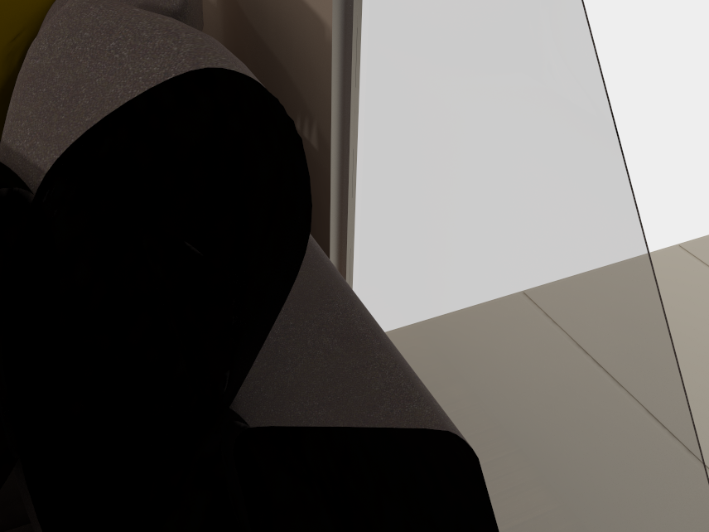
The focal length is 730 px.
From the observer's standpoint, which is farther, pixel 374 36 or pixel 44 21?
pixel 44 21

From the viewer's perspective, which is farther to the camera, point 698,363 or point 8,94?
point 698,363

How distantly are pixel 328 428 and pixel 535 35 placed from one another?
32.2 inches

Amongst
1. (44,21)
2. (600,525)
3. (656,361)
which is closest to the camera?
(656,361)

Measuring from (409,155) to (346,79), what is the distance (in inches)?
10.3

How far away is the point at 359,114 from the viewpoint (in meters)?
1.52

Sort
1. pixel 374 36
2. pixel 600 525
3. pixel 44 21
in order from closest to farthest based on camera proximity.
pixel 600 525
pixel 374 36
pixel 44 21

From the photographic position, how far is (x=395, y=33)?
130cm

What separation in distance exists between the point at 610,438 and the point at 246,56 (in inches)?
56.0

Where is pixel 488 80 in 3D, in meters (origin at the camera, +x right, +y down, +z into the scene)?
(0.20, -0.27, 1.08)

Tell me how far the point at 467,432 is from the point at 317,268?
51 cm

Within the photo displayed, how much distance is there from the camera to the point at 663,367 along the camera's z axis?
90 cm

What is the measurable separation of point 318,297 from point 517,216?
0.32 metres

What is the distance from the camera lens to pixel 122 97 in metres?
0.87

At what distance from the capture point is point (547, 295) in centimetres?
108

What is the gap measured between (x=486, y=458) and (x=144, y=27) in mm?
943

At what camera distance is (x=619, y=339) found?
3.14ft

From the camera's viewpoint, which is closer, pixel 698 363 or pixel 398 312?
pixel 398 312

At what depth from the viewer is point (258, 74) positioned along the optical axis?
6.37 feet

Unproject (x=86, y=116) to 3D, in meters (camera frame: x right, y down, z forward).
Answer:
(-0.32, -0.18, 0.87)

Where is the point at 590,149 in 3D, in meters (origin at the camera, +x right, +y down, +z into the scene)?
(0.29, -0.14, 0.92)

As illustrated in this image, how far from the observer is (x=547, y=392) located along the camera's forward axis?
1135 mm

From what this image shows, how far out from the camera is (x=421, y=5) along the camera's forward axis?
1.20m
